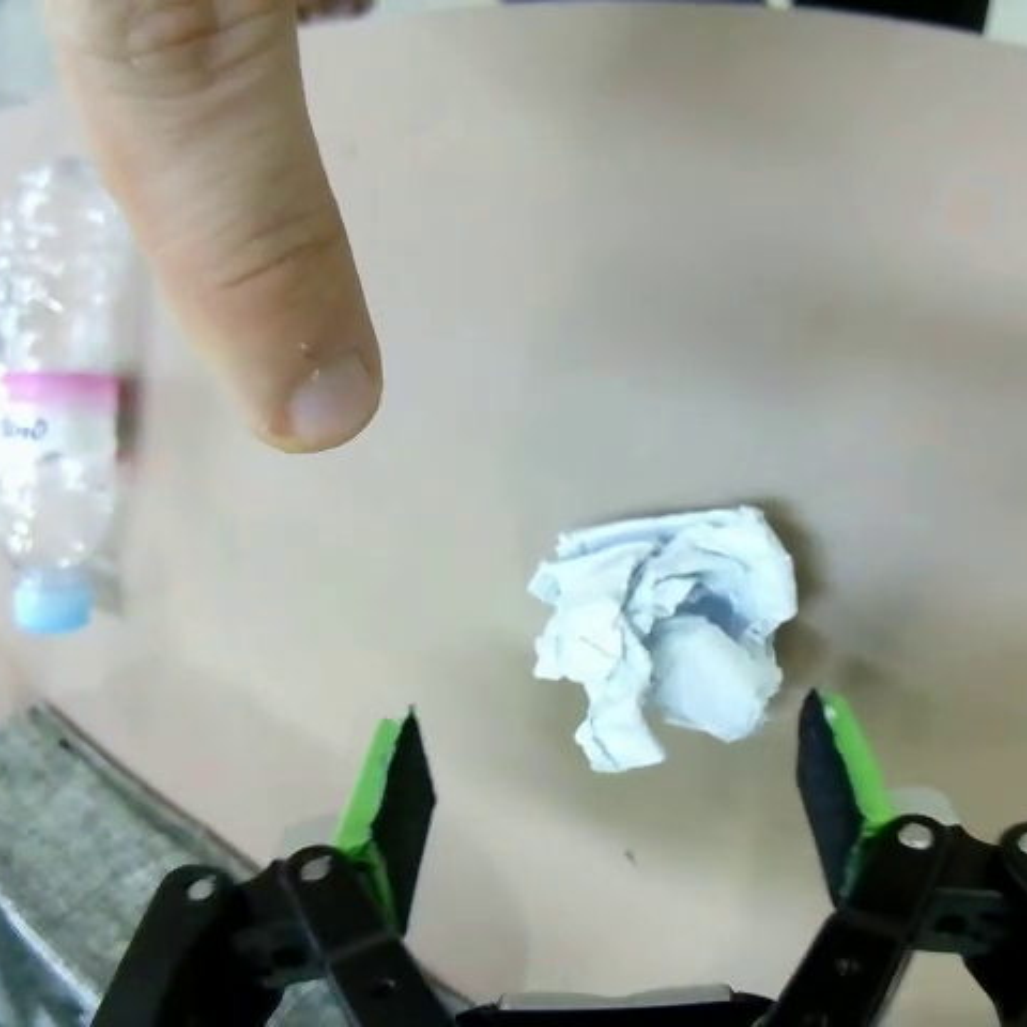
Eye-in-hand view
breadth of the paper ball at (x=662, y=632) - 5.4 centimetres
spatial distance the paper ball at (x=662, y=632) to the table at (x=1023, y=322) - 9.6 centimetres
depth reading for the paper ball at (x=662, y=632) - 14.9 centimetres
